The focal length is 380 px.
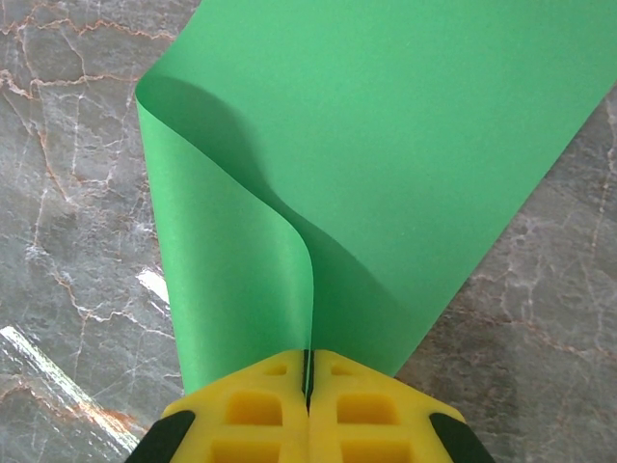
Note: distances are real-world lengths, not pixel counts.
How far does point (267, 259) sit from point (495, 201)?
0.054 metres

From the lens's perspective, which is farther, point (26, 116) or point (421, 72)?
point (26, 116)

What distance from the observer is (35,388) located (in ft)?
0.377

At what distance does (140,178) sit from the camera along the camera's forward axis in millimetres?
105

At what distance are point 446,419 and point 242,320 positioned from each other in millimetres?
52

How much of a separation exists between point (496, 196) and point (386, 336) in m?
0.041

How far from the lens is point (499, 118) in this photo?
82 millimetres

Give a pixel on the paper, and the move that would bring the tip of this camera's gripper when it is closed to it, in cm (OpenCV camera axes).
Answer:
(386, 145), offset (1.7, -5.4, -0.6)

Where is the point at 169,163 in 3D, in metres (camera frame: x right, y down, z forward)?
(-0.037, -0.017, 0.098)

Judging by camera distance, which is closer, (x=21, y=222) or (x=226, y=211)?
(x=226, y=211)

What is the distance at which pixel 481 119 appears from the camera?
0.082 meters

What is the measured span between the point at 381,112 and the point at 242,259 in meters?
0.048

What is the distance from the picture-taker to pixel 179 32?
4.01 inches

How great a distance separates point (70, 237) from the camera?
11.1cm

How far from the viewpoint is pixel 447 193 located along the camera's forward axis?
84 mm

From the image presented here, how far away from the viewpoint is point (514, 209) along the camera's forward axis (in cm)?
8.3

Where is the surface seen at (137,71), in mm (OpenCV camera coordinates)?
(-49, -44, 105)

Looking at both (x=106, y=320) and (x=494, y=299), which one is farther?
(x=106, y=320)
